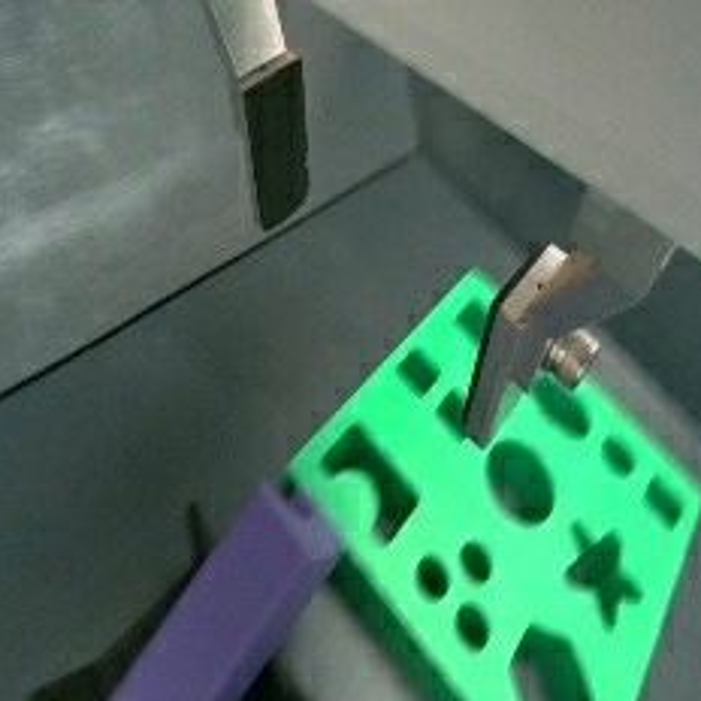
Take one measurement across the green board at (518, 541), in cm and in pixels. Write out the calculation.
Physical span ≈ 23.9 cm
Edge pixels: (406, 659), (634, 421)
Apparent span = √((634 - 406)² + (659 - 421)²) = 330 px
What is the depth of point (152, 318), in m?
0.403
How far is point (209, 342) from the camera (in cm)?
40.3
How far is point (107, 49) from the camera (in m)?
0.375
